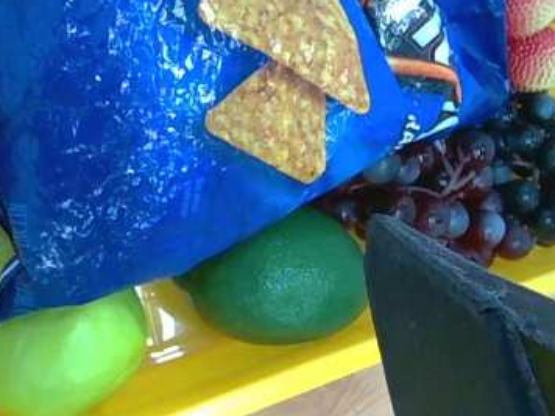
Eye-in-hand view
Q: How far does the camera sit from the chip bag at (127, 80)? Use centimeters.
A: 19.9
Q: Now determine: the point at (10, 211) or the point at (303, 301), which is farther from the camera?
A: point at (303, 301)
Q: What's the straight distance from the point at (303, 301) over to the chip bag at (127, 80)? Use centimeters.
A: 13.0
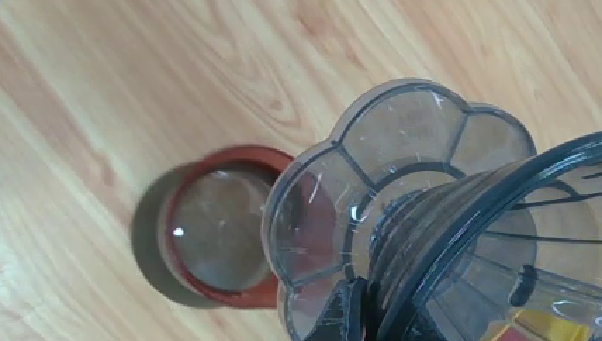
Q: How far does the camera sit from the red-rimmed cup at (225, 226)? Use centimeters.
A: 39.1
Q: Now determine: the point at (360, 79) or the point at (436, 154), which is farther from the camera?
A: point at (360, 79)
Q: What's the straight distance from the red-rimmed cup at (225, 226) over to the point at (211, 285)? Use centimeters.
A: 3.8
